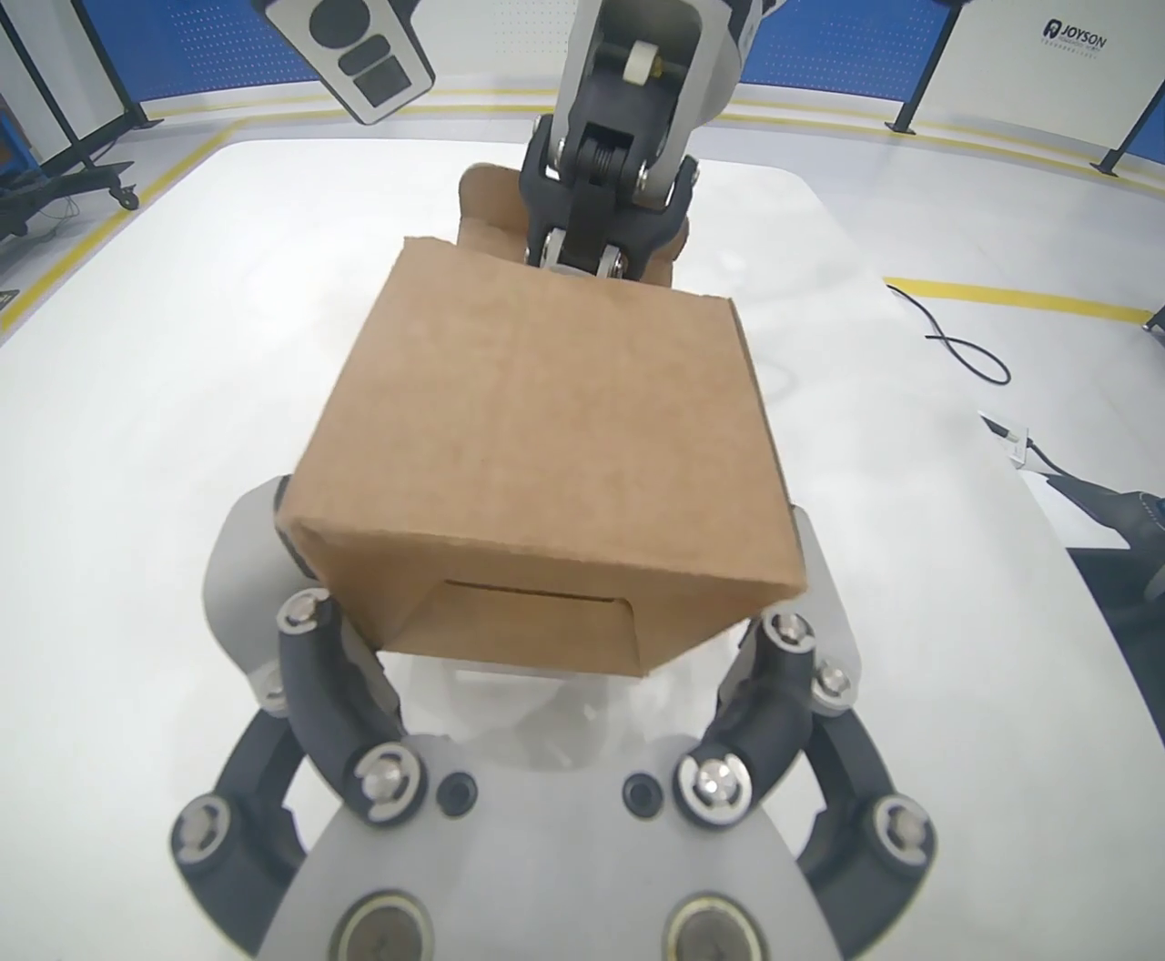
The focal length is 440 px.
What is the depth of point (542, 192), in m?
0.12
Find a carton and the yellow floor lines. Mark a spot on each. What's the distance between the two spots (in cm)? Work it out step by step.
Carton: pixel (544, 438), depth ≈ 7.7 cm
Yellow floor lines: pixel (1000, 295), depth ≈ 136.4 cm
Gap in the image plane ≈ 164.5 cm
Depth gap = 136.4 - 7.7 = 128.7 cm
Total distance = sqrt(gap in the image plane^2 + depth gap^2) = sqrt(164.5^2 + 128.7^2) = 208.9 cm
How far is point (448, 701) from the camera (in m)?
0.15
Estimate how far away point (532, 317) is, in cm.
9.3
